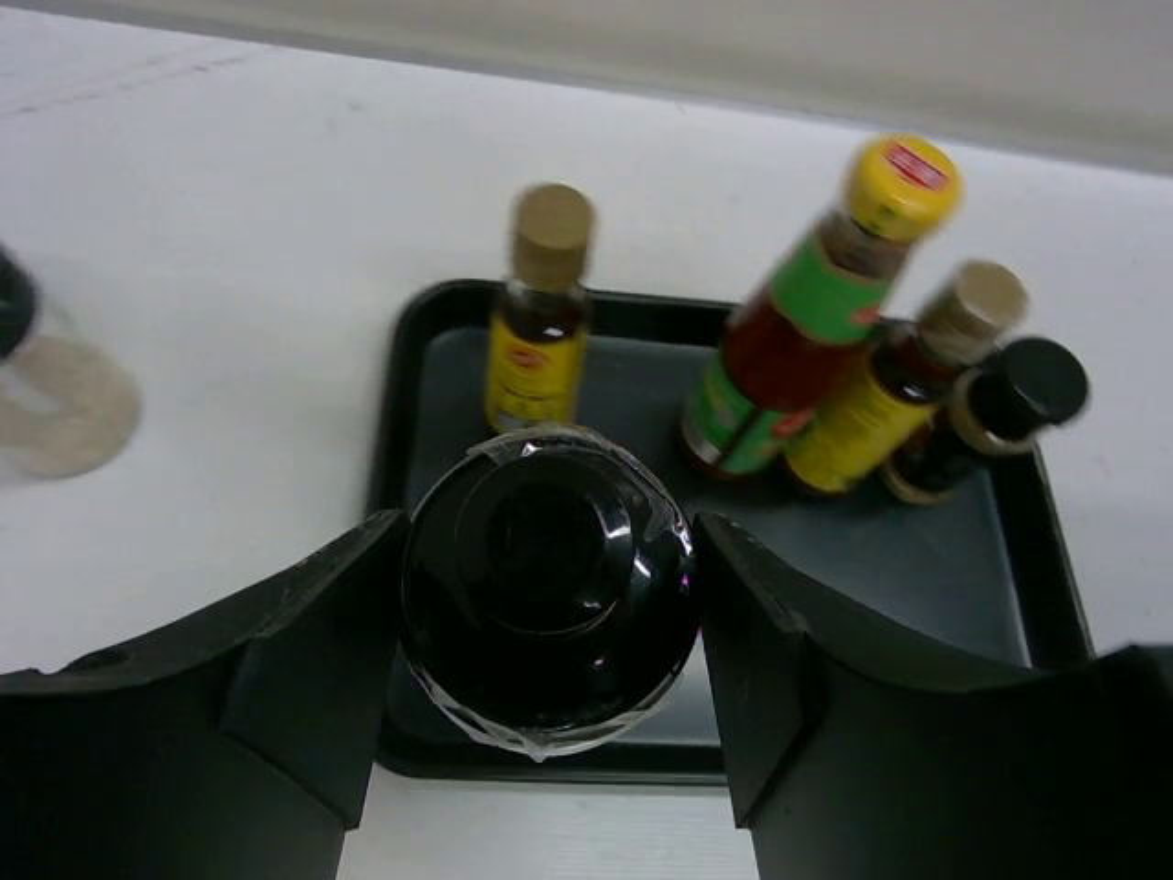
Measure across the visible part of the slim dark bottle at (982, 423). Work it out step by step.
True size ≈ 10.5 cm
Endpoints: (892, 492), (1074, 355)
Apparent size = sqrt((1074 - 892)^2 + (492 - 355)^2) = 228 px
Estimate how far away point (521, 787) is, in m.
0.302
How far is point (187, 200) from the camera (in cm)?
40.6
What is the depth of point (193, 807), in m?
0.069
